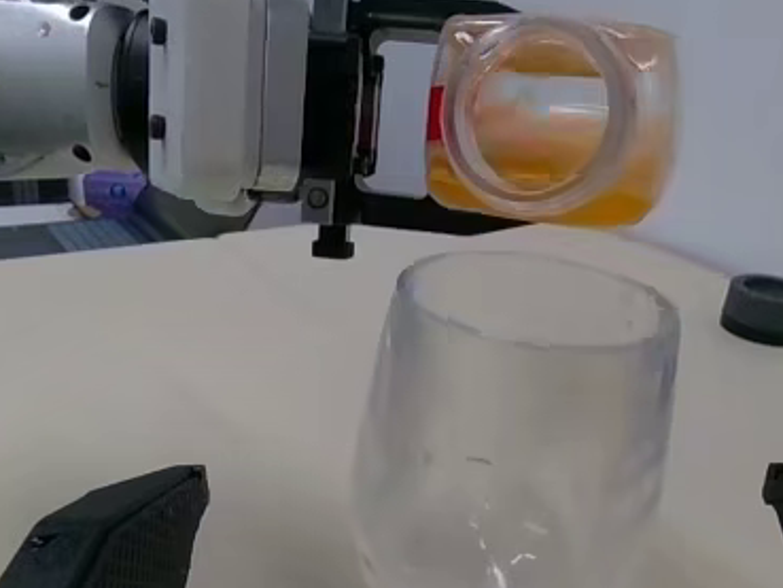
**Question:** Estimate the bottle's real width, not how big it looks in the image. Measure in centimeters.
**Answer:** The bottle is roughly 6.0 cm across.

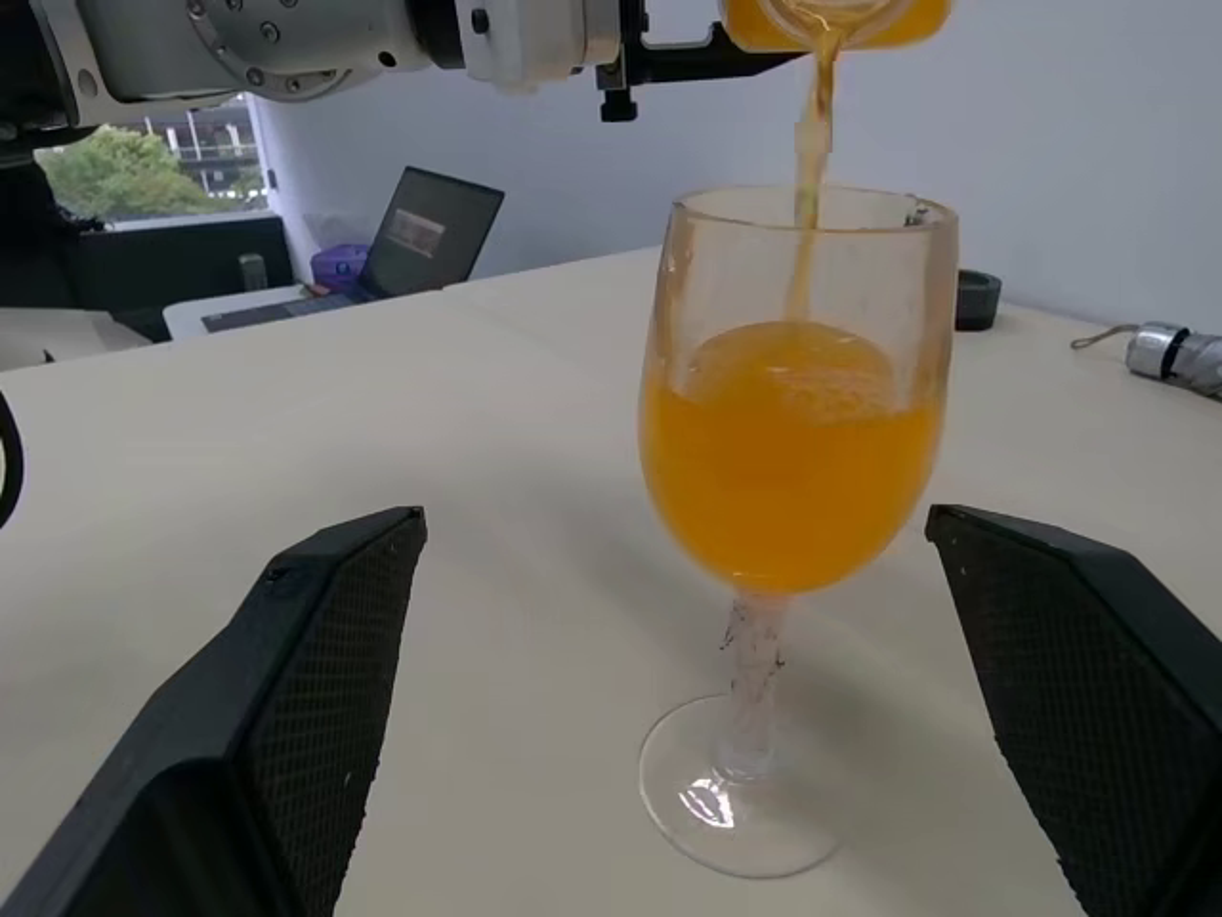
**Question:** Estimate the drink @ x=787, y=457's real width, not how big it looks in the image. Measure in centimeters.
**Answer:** The drink @ x=787, y=457 is roughly 7.0 cm across.

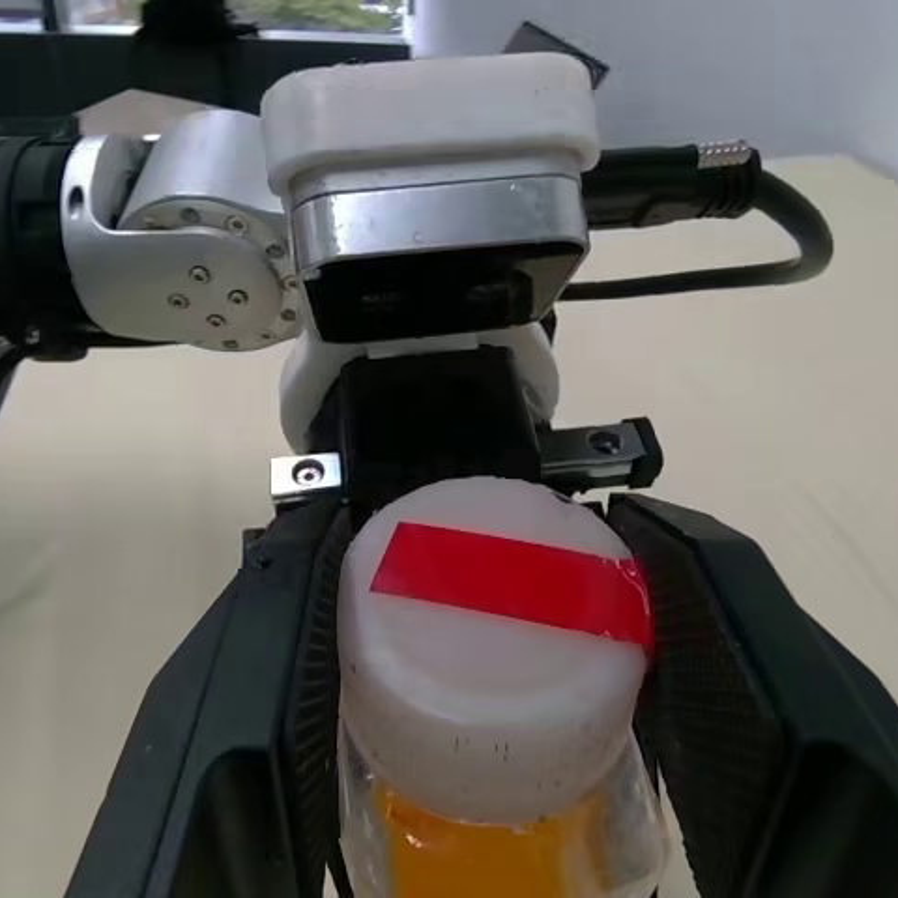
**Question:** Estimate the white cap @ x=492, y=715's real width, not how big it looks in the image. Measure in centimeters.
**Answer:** The white cap @ x=492, y=715 is roughly 3.4 cm across.

